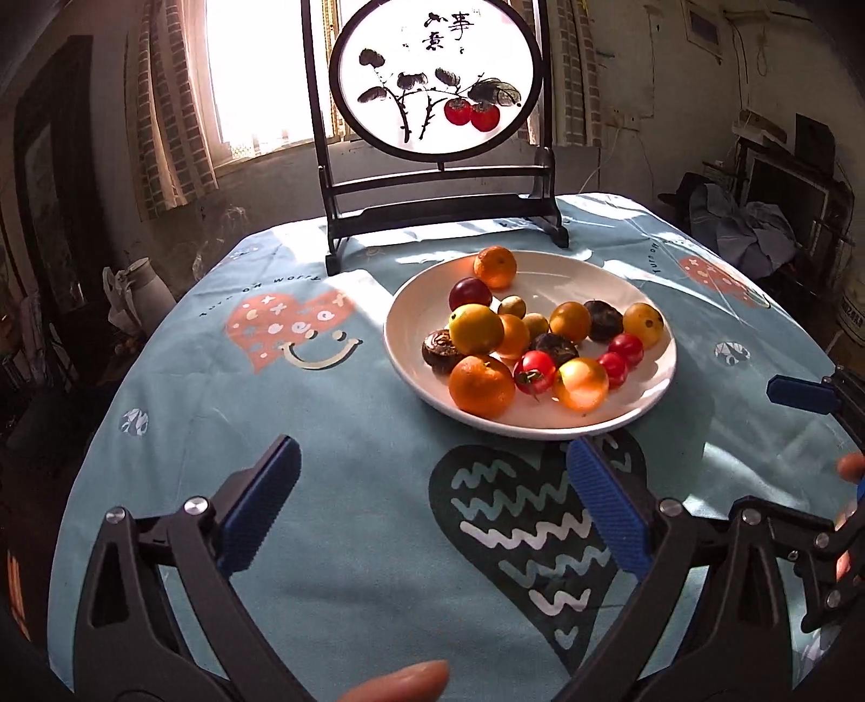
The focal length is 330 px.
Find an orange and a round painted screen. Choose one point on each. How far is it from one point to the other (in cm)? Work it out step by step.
Orange: pixel (481, 385), depth ≈ 20.6 cm
Round painted screen: pixel (438, 81), depth ≈ 36.3 cm
Difference across the image ≈ 39.6 cm
Depth difference = 36.3 - 20.6 = 15.7 cm
Distance = √(difference across the image² + depth difference²) = √(39.6² + 15.7²) = 42.6 cm
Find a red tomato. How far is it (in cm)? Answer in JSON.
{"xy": [534, 371], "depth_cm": 21.4}
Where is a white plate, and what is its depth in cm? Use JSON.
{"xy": [657, 378], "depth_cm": 21.2}
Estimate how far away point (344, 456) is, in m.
0.21
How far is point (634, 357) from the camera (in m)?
0.23
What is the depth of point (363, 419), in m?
0.24
